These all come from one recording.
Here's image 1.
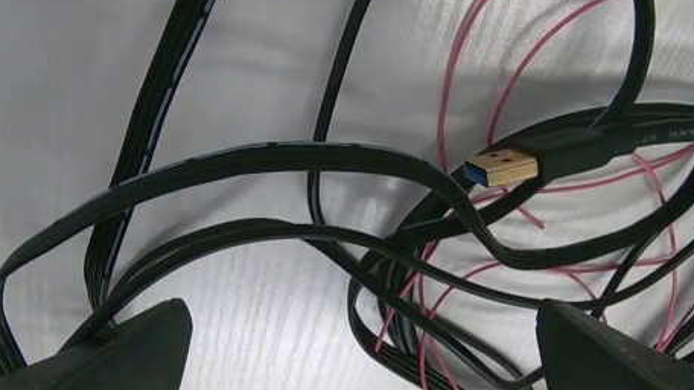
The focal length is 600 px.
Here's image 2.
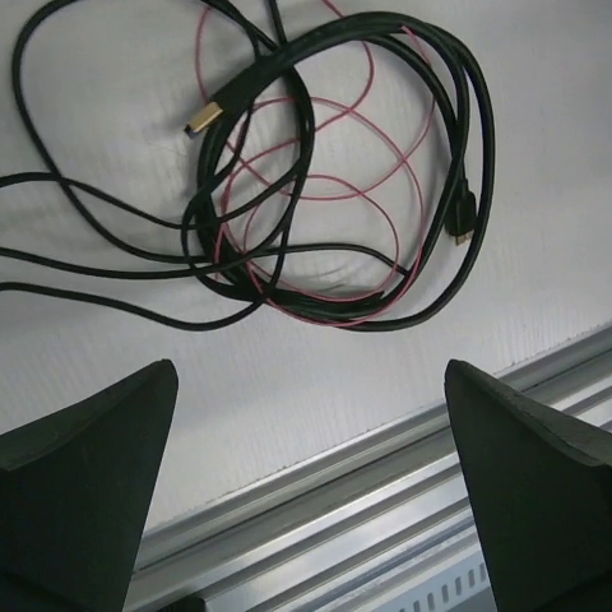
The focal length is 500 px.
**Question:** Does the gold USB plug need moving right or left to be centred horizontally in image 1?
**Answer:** left

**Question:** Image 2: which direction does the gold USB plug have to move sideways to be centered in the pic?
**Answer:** right

